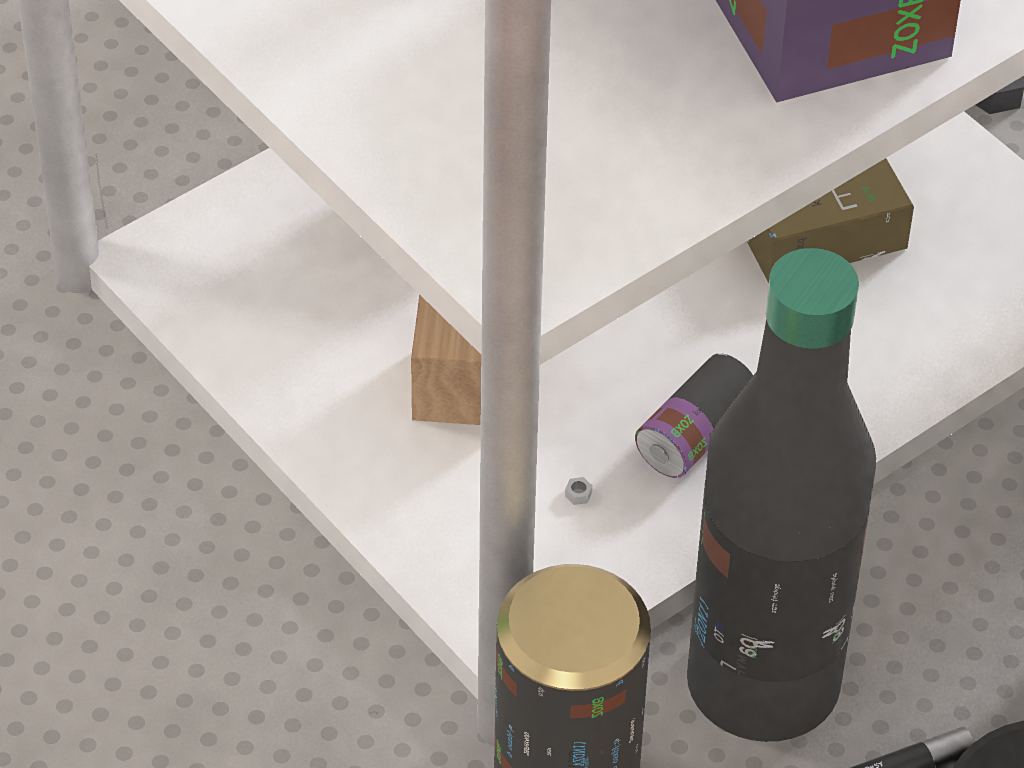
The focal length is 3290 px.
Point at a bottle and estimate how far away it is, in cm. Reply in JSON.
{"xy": [784, 516], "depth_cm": 115.1}
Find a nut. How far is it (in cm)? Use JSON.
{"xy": [578, 485], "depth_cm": 131.5}
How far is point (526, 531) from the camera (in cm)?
115.5
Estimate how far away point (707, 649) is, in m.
1.235
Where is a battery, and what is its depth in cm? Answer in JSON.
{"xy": [691, 416], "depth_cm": 130.9}
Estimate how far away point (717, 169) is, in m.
1.147
